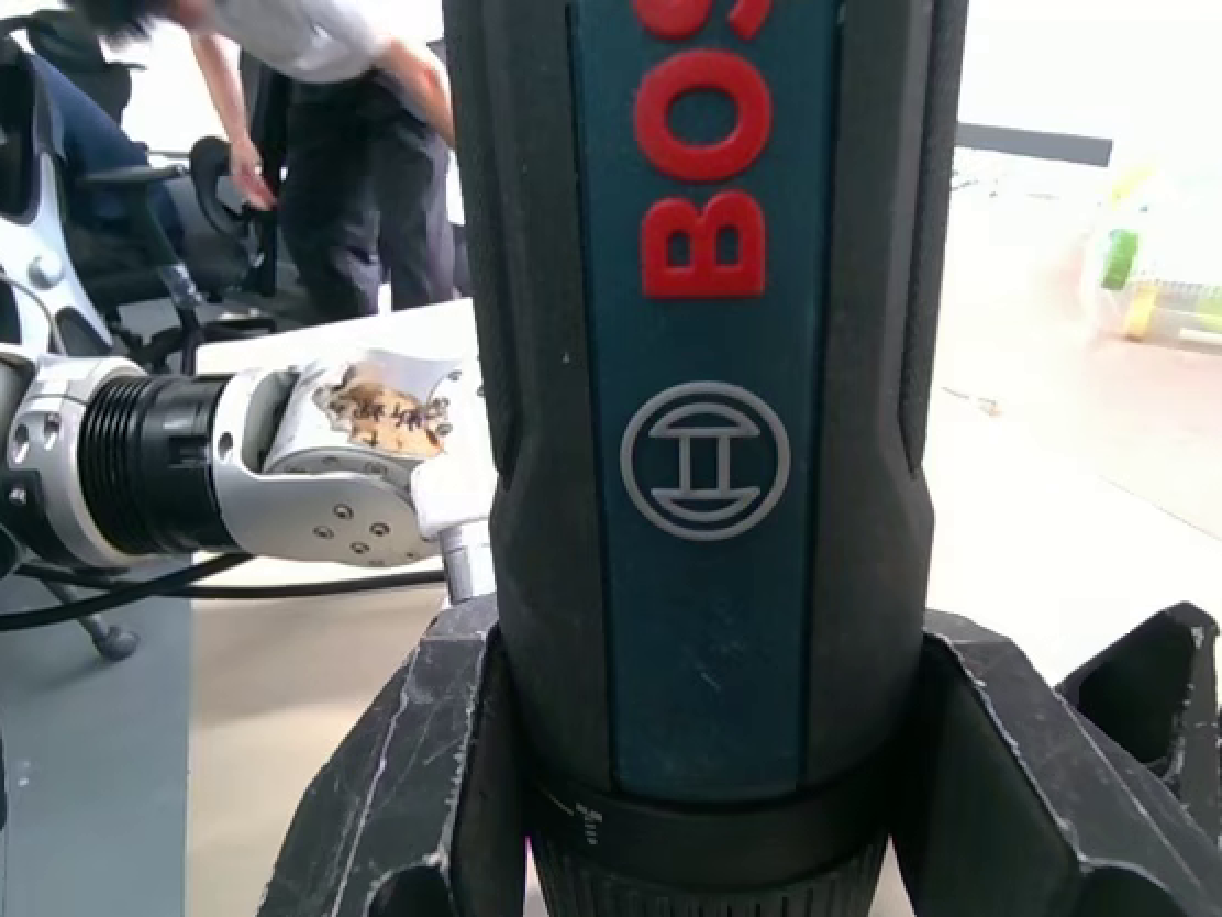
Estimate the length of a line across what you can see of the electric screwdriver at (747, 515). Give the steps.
Real size ≈ 3.4 cm
Edges: (493, 515), (930, 515)
Apparent size = 930 − 493 = 437 px
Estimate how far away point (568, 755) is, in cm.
7.2
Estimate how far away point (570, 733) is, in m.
0.071
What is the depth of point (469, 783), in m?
0.061
